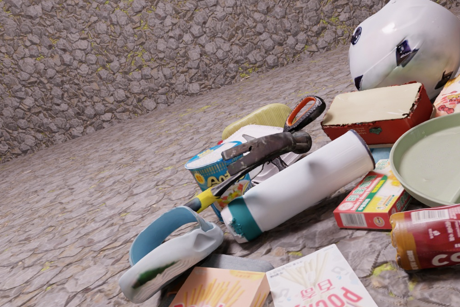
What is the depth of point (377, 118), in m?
0.638
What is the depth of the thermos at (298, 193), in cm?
59.2
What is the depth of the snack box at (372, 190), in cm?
56.3
